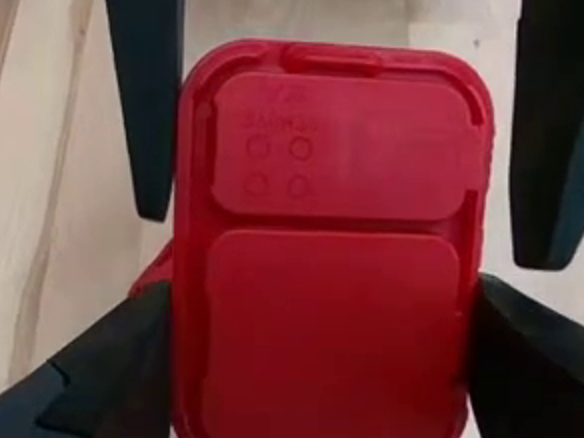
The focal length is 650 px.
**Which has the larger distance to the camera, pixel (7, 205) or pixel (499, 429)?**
Pixel (7, 205)

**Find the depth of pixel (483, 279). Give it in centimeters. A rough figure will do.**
Around 11 centimetres

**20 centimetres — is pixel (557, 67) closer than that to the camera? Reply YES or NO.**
YES

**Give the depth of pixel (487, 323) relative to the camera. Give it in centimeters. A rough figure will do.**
Around 10 centimetres

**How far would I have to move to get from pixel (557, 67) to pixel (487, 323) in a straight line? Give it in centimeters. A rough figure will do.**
Around 5 centimetres

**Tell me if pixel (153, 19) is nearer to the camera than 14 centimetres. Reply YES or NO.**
YES

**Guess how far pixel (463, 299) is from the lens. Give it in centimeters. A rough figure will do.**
Around 10 centimetres

